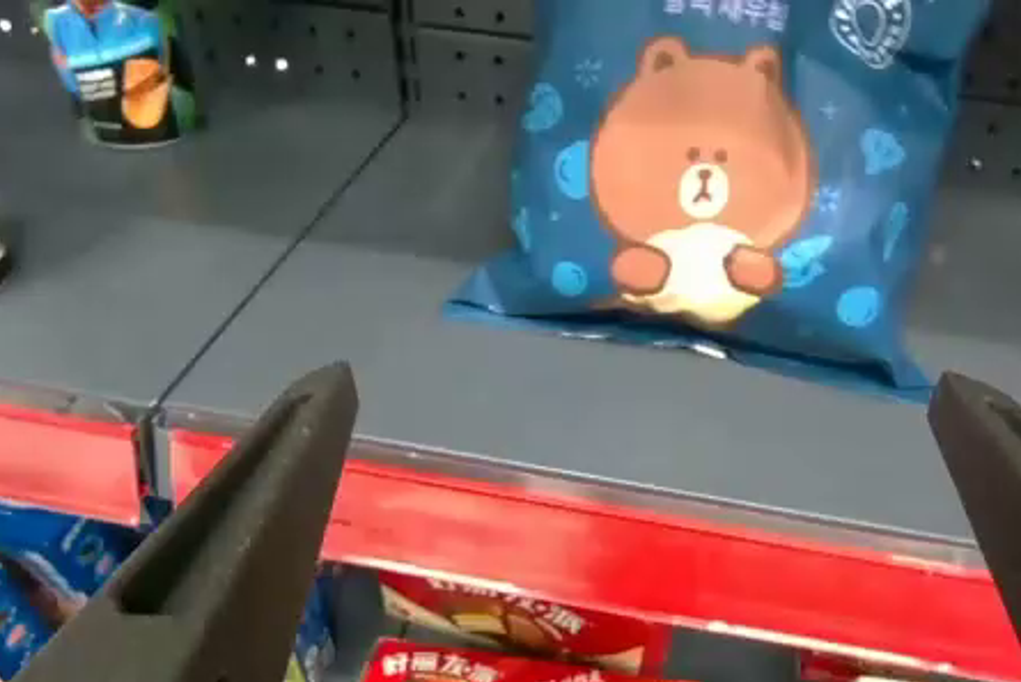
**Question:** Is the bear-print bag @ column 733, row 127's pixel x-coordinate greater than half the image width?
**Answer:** Yes

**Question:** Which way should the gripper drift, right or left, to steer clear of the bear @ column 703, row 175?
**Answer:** Left

